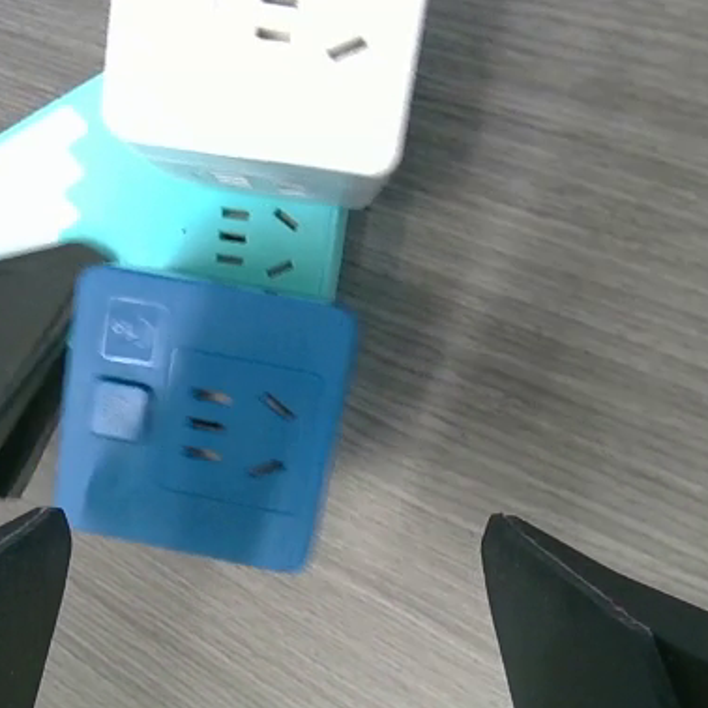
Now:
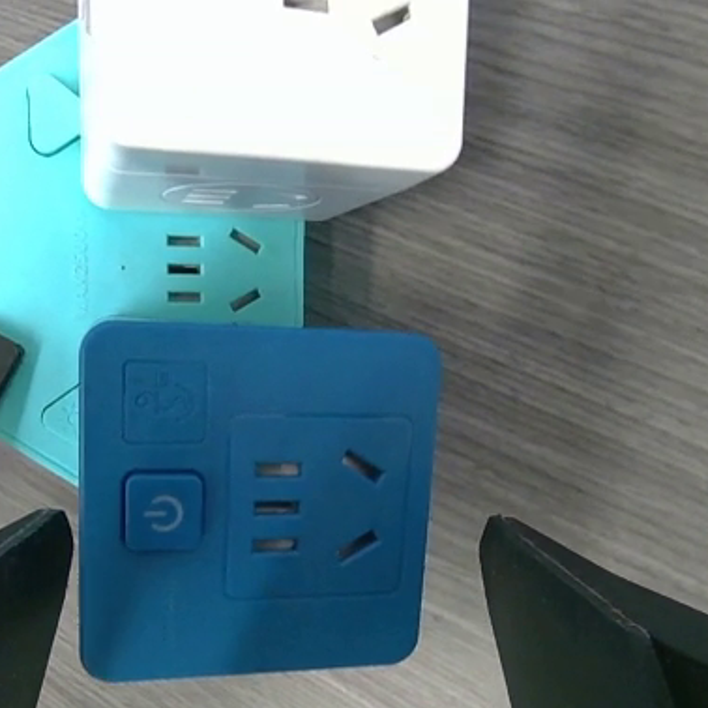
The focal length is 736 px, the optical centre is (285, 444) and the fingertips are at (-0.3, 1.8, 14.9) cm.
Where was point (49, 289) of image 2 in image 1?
[127, 240]
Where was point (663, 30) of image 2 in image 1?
[659, 8]
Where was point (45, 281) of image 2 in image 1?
[125, 234]
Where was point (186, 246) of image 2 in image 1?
[236, 218]
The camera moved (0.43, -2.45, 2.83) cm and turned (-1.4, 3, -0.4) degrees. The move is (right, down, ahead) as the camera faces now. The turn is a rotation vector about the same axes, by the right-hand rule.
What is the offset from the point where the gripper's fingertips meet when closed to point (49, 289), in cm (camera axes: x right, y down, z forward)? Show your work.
In image 1: (127, 240)
Lens distortion: small
Corrected for the turn = (127, 240) rotated by (1.4, -3, 0.4) degrees = (86, 216)
Parallax in y = 216 - 289 = -73 px
Pixels from centre = 216 - 444 = -228 px
Depth = (focal length · move down - pixels from centre · move ahead) / parallax = (736 · (-2.45) - (-228) · 2.83) / (-73) = (-1803.2 - (-645.24)) / (-73) = -1157.96 / (-73) = 15.9 cm
Right of the camera = (x - centre x) · depth / focal length = (49 - 285) · 15.9 / 736 = -5.1 cm
Down from the camera = (y - centre y) · depth / focal length = (289 - 444) · 15.9 / 736 = -3.3 cm
Offset = (right, down, depth) - fingertips = (-5.1, -3.3, 15.9) - (-0.3, 1.8, 14.9) = (-4.8, -5.1, 1.0) cm
Would the fingertips close on that exact spot? no
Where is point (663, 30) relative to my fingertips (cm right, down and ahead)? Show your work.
In image 1: (659, 8)
Lens distortion: small
Corrected for the turn = (659, 8) rotated by (1.4, -3, 0.4) degrees = (620, -3)
Parallax in x = 620 - 663 = -43 px
Pixels from centre = 620 - 285 = 335 px
Depth = (focal length · move right - pixels from centre · move ahead) / parallax = (736 · 0.43 - 335 · 2.83) / (-43) = (316.48 - 948.05) / (-43) = -631.57 / (-43) = 14.7 cm
Right of the camera ≈ 7.7 cm
Down from the camera ≈ -8.4 cm
Offset = (right, down, depth) - fingertips = (7.7, -8.4, 14.7) - (-0.3, 1.8, 14.9) = (8.0, -10.2, -0.2) cm
Would the fingertips close on that exact spot? no
